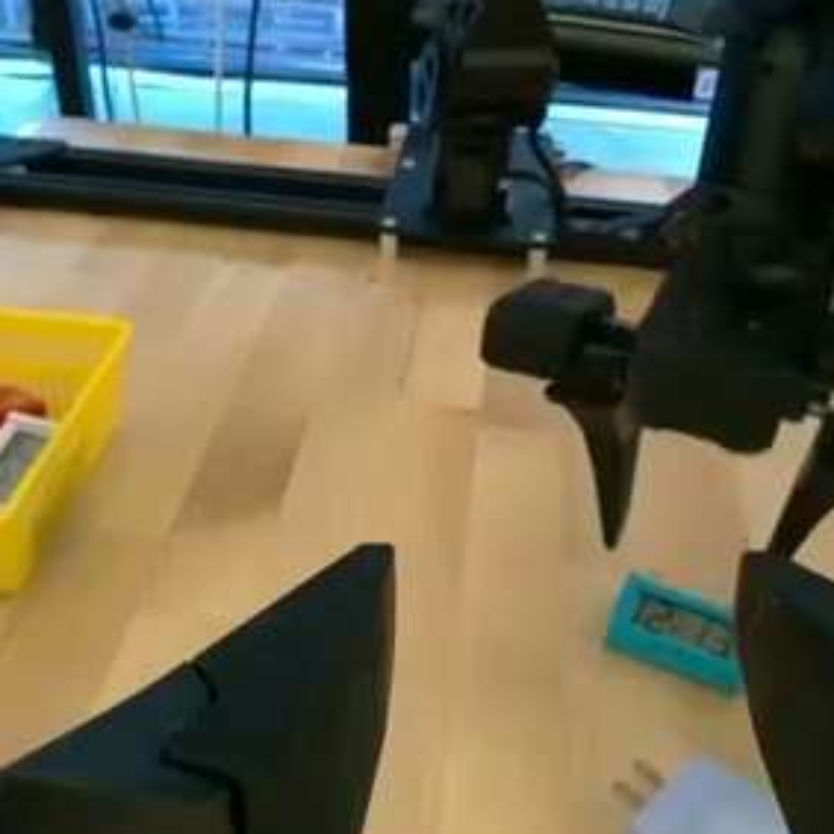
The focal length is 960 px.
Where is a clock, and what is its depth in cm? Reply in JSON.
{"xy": [673, 629], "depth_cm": 41.5}
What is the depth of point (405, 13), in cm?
100.8
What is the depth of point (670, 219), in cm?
68.7
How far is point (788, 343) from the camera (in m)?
0.288
